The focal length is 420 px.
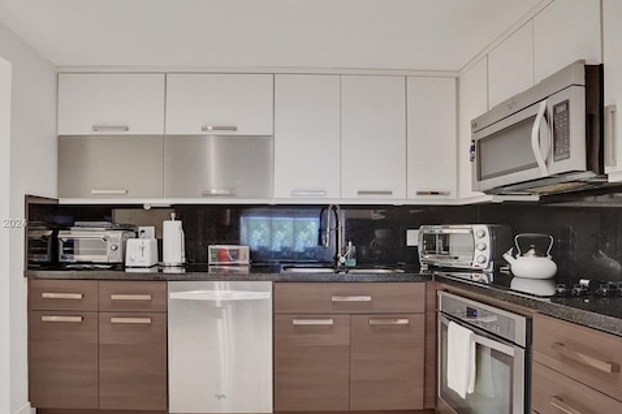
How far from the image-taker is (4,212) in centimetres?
226

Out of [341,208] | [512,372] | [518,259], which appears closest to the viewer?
[512,372]

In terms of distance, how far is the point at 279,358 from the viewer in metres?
2.50

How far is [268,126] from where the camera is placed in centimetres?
287

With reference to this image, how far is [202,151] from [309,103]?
31.3 inches

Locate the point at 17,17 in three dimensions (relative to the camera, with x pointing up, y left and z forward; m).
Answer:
(1.00, 1.55, 2.15)

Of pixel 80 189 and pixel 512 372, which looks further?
pixel 80 189

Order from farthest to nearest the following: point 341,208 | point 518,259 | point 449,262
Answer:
1. point 341,208
2. point 449,262
3. point 518,259

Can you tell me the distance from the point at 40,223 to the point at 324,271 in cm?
187

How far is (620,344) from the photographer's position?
52.1 inches

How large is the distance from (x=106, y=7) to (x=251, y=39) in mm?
784

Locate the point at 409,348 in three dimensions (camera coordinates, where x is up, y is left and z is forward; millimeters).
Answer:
(-851, -585, 2559)

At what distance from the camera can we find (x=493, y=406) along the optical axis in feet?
6.44

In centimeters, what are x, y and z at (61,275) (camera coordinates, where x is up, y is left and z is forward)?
(-42, 152, 244)

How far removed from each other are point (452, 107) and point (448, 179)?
49cm

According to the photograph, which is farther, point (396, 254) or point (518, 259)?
point (396, 254)

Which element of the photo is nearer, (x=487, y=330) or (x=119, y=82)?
(x=487, y=330)

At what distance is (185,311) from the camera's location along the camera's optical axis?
2463mm

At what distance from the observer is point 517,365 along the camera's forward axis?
1786 mm

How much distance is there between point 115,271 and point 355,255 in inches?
66.8

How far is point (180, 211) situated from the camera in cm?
313

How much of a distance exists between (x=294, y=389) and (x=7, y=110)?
2321 mm

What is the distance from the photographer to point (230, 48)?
8.43 ft
